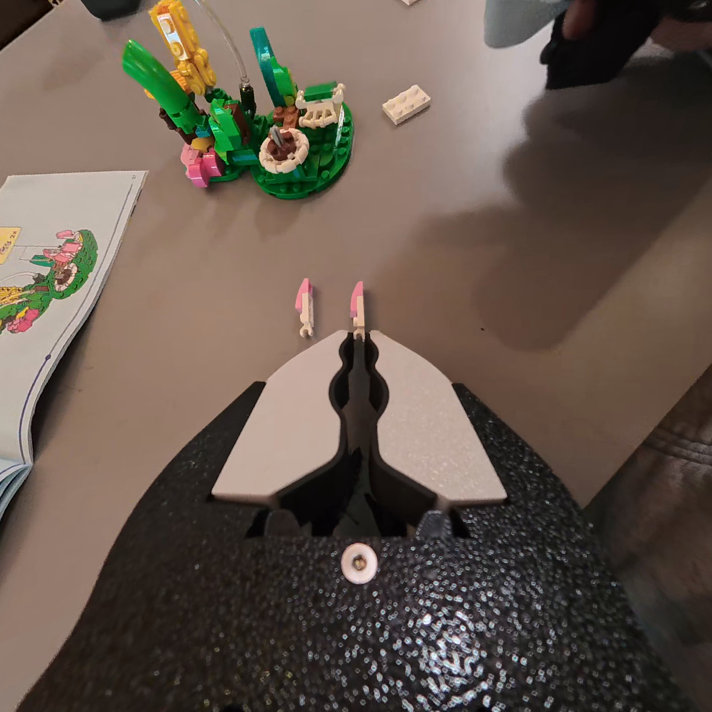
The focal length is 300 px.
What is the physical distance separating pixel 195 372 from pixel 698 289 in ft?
0.776

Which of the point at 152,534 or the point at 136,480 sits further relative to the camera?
the point at 136,480

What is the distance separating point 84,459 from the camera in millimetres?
156

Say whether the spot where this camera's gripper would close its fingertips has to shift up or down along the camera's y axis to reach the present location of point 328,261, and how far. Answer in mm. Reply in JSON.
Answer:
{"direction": "up", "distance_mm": 42}

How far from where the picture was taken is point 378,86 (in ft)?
0.631

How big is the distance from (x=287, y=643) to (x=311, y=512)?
3.0 centimetres

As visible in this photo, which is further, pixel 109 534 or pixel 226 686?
pixel 109 534

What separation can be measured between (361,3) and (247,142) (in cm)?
15.5

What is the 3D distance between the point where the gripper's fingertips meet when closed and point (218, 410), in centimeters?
7.9

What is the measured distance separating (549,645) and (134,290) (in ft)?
0.746

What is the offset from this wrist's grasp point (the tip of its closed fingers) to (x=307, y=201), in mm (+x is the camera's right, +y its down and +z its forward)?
(-29, -82, 33)

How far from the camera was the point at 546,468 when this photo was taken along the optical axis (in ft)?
0.229

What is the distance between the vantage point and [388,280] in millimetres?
154

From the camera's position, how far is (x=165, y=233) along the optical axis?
0.189 metres

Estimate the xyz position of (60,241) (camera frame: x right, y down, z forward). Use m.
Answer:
(-0.200, -0.078, 0.203)

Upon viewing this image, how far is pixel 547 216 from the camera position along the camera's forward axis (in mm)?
149

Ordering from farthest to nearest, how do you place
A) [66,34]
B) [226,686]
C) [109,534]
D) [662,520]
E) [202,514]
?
[66,34] → [109,534] → [662,520] → [202,514] → [226,686]

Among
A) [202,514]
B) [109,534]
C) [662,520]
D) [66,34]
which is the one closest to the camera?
[202,514]

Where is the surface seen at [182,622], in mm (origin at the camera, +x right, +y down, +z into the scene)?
(-25, 38, 43)

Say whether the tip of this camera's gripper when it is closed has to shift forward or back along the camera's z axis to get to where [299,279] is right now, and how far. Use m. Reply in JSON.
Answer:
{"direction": "forward", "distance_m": 0.020}

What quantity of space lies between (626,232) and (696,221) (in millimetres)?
28

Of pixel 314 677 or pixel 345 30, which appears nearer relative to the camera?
pixel 314 677

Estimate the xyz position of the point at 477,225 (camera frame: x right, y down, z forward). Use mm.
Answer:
(63, -67, 154)

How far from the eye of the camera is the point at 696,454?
0.379 feet

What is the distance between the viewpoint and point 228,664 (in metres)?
0.040

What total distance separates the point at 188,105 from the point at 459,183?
0.160m

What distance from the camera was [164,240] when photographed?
0.188 m
